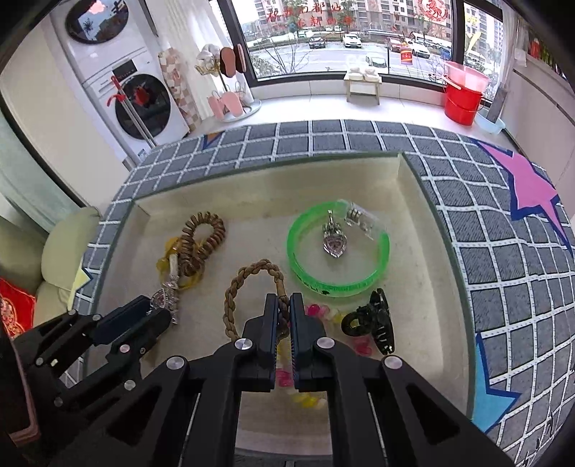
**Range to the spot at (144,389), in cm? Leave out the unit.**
5.0

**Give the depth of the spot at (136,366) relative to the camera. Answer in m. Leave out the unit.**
0.095

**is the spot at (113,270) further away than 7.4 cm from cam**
Yep.

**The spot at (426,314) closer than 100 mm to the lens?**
Nope.

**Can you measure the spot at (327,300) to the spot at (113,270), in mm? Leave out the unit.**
205

